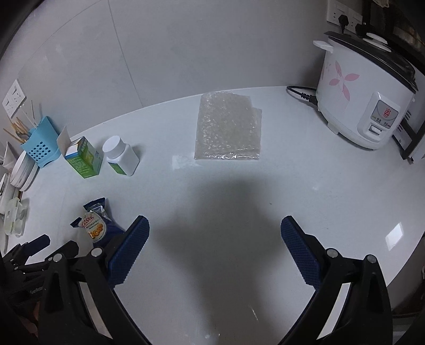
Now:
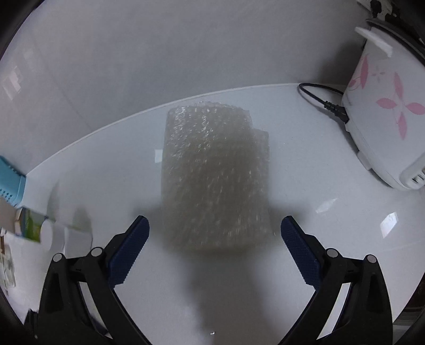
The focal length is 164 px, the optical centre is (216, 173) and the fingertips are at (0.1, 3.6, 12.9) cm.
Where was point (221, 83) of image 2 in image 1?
[234, 83]
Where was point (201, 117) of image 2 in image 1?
[221, 98]
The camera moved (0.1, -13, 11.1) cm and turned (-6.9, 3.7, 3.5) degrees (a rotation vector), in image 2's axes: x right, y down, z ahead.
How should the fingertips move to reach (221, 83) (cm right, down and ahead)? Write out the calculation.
Match in image 1: (234, 83)
Lens distortion: too large to triangulate
Estimated depth: about 23.8 cm
Right of the camera: about 0.7 cm
Down from the camera: about -14.5 cm
Offset = (right, down, depth) - fingertips = (0.7, -14.5, 23.8) - (0.1, 3.6, 12.9) = (0.6, -18.1, 10.9) cm
Between the fingers? no
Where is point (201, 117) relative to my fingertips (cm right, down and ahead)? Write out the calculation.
Match in image 1: (221, 98)
Lens distortion: too large to triangulate
Estimated depth: about 19.7 cm
Right of the camera: about -1.9 cm
Down from the camera: about -7.0 cm
Offset = (right, down, depth) - fingertips = (-1.9, -7.0, 19.7) - (0.1, 3.6, 12.9) = (-2.0, -10.6, 6.8) cm
Between the fingers? no
